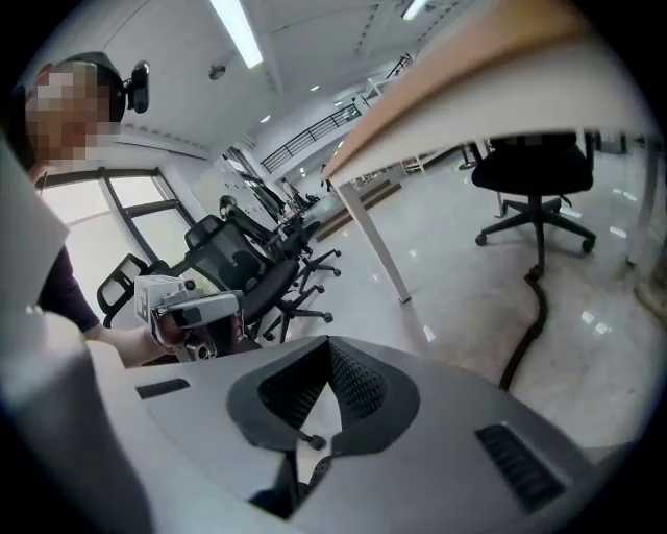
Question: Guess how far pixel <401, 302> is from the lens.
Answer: ~824 millimetres

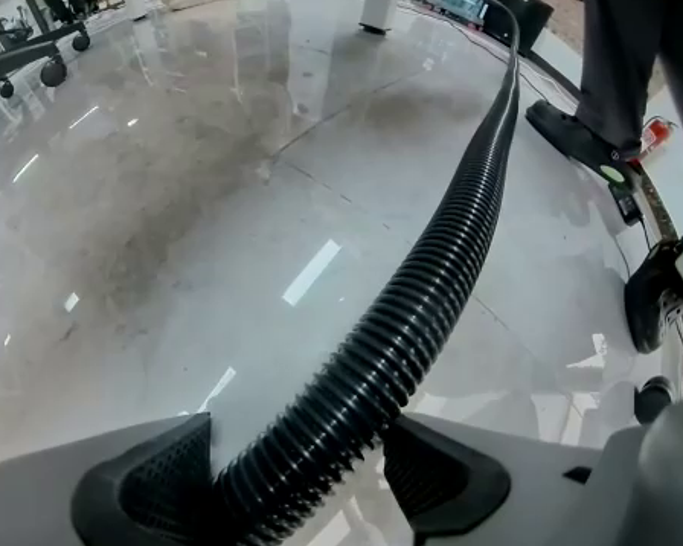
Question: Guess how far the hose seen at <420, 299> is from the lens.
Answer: ~104 millimetres

